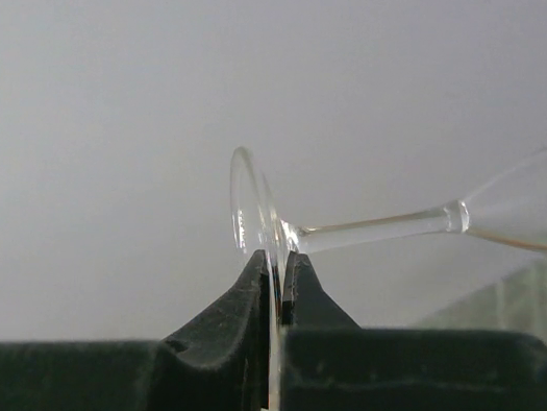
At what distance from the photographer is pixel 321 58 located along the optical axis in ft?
1.183

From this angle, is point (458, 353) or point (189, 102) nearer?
point (458, 353)

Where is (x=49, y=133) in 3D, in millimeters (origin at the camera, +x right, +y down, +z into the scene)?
(-218, -71, 454)

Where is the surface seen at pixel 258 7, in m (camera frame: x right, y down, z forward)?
(-0.010, -0.147, 0.337)

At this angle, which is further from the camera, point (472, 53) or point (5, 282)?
point (5, 282)

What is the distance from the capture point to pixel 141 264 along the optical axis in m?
0.595

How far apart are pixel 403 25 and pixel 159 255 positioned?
1.294ft

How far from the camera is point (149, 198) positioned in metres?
0.506

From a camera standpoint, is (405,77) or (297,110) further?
(297,110)

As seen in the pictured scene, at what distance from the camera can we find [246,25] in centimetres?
34.9

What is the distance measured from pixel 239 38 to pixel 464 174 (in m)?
0.249

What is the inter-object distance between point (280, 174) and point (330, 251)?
14.3 cm

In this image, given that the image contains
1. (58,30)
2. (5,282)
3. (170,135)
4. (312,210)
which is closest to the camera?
(58,30)

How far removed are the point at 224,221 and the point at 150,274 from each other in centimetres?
15.7

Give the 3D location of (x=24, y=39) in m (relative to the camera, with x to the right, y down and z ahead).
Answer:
(-0.205, -0.137, 0.383)

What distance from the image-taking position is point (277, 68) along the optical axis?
0.371 metres

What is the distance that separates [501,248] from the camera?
51.2 cm

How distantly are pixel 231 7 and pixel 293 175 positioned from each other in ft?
0.565

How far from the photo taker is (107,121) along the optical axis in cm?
43.4

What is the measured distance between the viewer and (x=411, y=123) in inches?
15.61

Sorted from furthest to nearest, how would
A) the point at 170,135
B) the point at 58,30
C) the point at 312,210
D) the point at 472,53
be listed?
the point at 312,210
the point at 170,135
the point at 58,30
the point at 472,53

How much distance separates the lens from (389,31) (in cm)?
33.8

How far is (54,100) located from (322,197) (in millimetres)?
270
